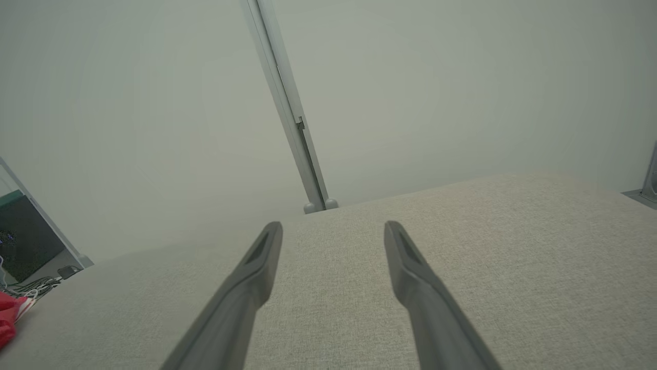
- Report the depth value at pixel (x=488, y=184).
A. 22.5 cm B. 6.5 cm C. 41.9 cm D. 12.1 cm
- C
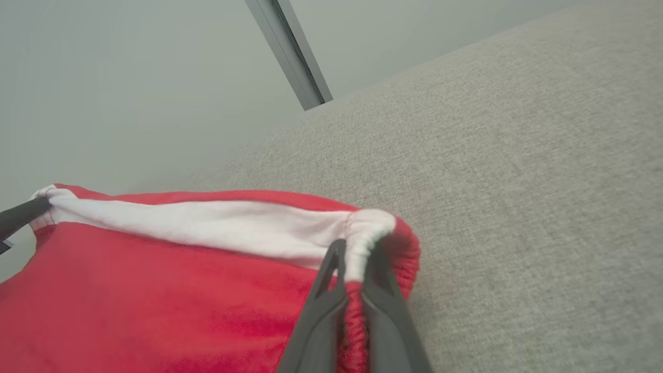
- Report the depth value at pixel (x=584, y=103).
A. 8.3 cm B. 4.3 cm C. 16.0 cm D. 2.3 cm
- C
